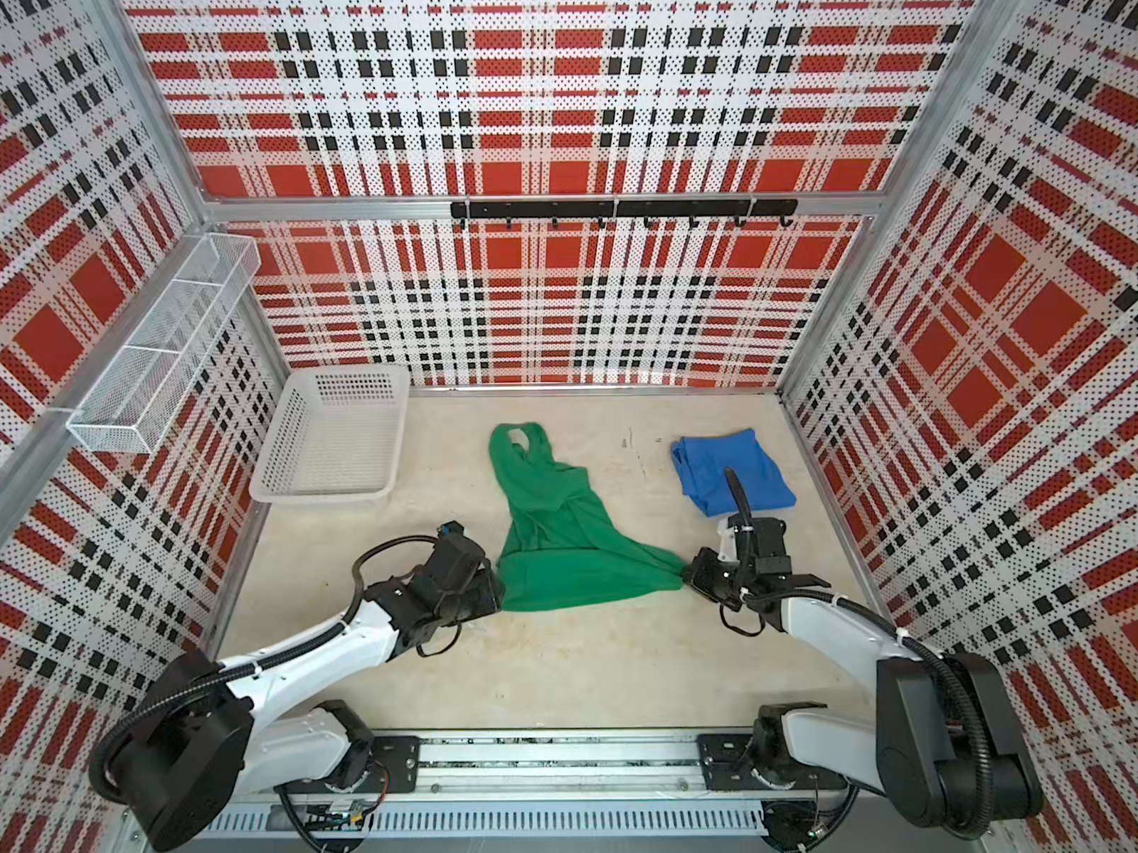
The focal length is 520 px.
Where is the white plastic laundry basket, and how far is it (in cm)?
(334, 435), 115.2 cm
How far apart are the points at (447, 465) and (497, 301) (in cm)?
36.3
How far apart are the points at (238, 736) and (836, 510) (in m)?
1.11
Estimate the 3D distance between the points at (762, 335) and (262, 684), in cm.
114.3
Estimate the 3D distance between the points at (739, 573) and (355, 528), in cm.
68.2
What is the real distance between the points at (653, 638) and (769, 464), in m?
0.45
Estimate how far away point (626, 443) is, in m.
1.14
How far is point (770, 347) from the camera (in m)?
1.19
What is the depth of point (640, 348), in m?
1.22
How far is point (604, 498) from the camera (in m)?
1.03
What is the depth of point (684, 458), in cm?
107.2
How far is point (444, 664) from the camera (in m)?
0.84
